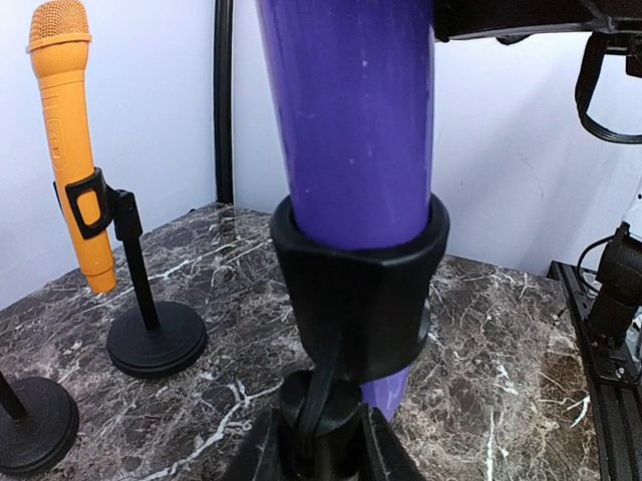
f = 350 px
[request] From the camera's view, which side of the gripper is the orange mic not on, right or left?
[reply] right
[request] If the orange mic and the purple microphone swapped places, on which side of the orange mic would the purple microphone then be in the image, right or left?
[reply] left
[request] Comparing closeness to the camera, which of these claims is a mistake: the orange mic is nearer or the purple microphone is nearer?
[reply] the orange mic is nearer
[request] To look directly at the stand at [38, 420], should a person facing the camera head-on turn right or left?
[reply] right
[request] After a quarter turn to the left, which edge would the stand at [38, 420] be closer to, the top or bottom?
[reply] bottom
